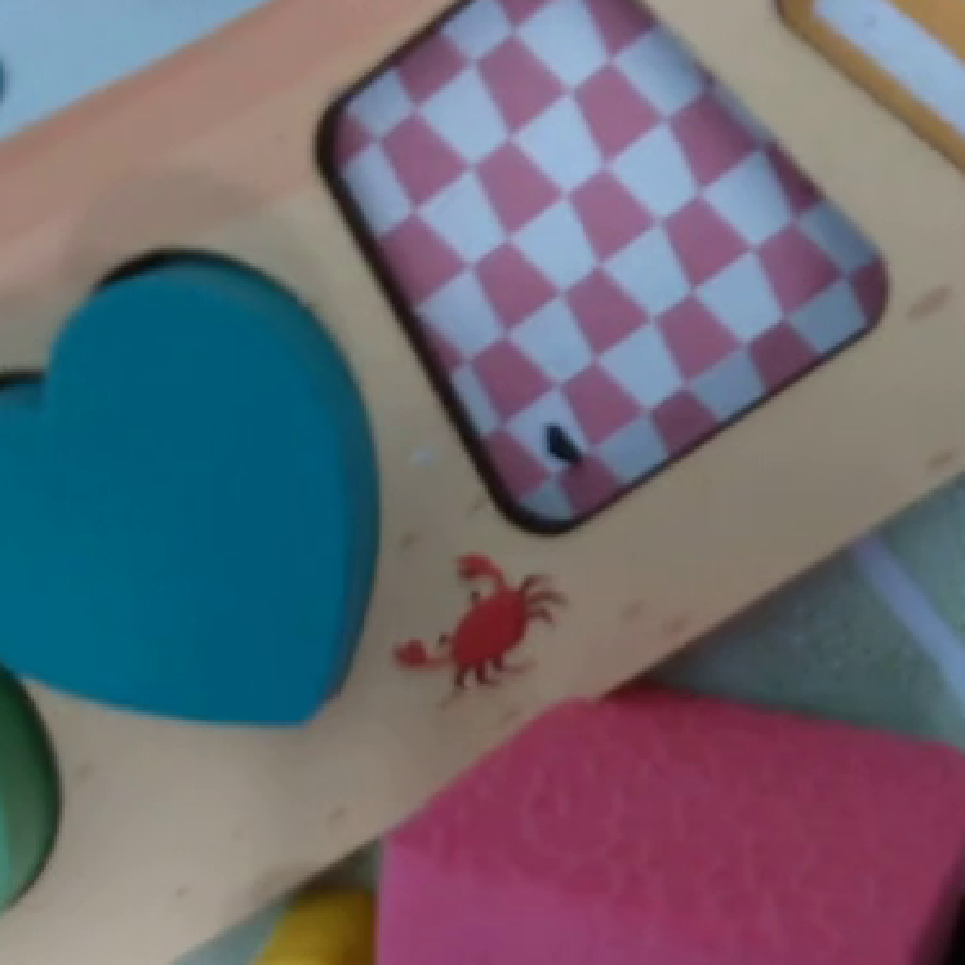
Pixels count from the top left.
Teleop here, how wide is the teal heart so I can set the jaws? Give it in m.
A gripper closing on the teal heart needs an opening of about 0.036 m.

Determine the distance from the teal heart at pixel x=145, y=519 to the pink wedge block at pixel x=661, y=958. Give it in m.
In the real scene, the teal heart and the pink wedge block are separated by 0.052 m, point to point.

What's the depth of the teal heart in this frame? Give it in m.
From the viewpoint of this photo, the teal heart is 0.116 m away.

